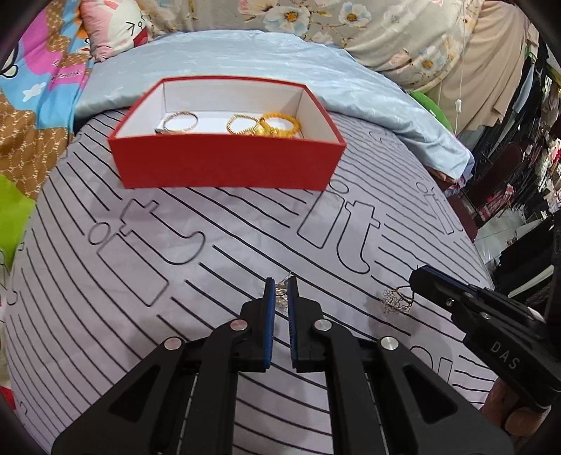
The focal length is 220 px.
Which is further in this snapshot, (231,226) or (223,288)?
(231,226)

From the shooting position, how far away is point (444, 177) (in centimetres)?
48.7

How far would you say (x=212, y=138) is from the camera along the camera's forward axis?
6.36 inches

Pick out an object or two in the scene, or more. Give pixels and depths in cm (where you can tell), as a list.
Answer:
- red box [224,168]: 19.2 cm
- bedsheet [175,266]: 15.8 cm
- thick yellow bracelet [281,124]
- thin silver bangle [181,123]
- gold earring [396,300]: 18.2 cm
- silver earring [281,298]

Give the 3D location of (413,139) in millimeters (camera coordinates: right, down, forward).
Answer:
(349, -231, 455)

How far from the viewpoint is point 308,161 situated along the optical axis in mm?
200

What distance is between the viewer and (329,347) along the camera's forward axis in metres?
0.066

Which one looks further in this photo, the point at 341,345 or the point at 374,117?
the point at 374,117

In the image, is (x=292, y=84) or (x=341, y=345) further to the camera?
(x=292, y=84)

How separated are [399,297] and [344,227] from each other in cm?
9.4

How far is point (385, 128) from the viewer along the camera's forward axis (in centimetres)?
43.6

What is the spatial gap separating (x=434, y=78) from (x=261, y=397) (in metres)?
1.477

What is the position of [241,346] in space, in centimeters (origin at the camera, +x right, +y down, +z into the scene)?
(-1.5, 4.5, 7.2)

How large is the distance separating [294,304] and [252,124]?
0.930 ft

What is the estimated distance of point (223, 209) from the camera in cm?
19.8

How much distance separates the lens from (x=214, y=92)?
276 mm

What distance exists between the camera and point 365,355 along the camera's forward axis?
0.211 ft

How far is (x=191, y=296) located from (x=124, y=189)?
0.141 m
